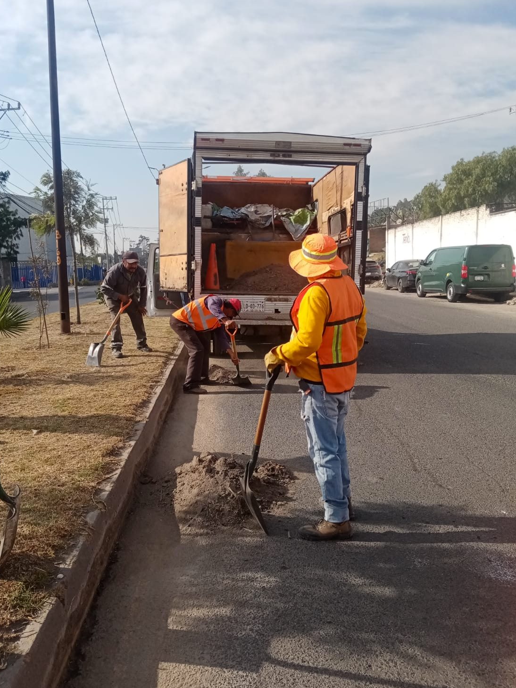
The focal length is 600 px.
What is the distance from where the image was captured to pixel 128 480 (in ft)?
14.0

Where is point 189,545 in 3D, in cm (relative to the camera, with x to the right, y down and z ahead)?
(-40, 119, 354)

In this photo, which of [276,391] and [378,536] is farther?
[276,391]

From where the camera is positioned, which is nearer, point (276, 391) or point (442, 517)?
point (442, 517)

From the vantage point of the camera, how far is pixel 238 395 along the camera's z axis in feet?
24.3

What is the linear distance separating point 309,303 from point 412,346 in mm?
7886

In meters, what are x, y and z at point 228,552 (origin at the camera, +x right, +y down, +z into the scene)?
(-0.17, 1.19, 3.43)

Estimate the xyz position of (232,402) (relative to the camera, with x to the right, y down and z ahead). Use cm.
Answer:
(-30, 68, 707)

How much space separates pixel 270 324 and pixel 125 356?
2347mm

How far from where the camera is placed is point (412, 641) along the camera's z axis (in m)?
2.63

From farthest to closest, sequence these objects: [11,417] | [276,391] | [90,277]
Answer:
[90,277], [276,391], [11,417]

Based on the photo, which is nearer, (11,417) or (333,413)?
(333,413)

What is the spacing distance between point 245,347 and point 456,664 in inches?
350

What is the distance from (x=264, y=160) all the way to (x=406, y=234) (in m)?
32.6

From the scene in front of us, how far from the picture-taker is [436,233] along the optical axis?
34.6 meters

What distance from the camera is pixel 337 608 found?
2869mm

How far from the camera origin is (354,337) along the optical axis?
3709 millimetres

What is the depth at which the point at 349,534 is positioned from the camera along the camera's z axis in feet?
11.8

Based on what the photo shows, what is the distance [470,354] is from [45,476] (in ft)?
25.2

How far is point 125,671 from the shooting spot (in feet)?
8.14

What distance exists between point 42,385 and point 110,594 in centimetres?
459

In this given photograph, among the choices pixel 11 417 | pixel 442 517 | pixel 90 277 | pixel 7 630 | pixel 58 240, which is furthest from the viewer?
pixel 90 277

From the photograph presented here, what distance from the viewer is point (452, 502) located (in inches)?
160
